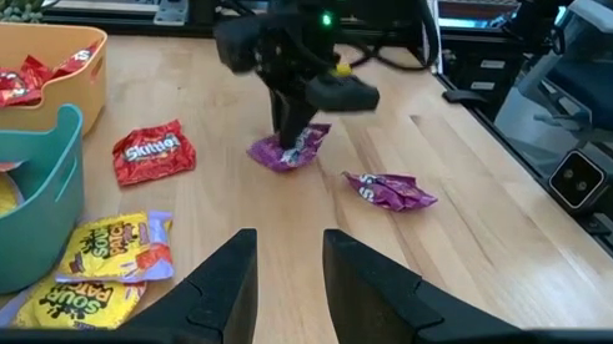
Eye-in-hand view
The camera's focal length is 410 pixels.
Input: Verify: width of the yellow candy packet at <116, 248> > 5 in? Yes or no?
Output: no
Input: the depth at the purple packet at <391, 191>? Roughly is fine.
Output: about 15 in
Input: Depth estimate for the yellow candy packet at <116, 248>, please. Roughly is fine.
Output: about 12 in
